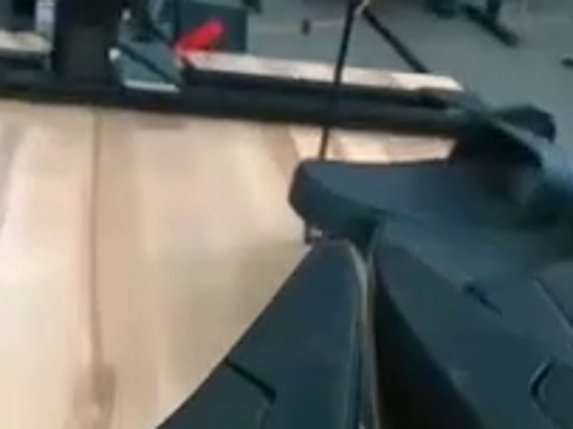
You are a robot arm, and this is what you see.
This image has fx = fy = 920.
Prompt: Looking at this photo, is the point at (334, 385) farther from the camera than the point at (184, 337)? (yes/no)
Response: No.

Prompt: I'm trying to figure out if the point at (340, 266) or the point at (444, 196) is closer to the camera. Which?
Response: the point at (340, 266)

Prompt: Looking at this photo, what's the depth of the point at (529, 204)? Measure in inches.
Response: Maybe 21.6 inches.

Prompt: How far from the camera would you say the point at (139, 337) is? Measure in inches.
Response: Estimated at 19.5 inches.

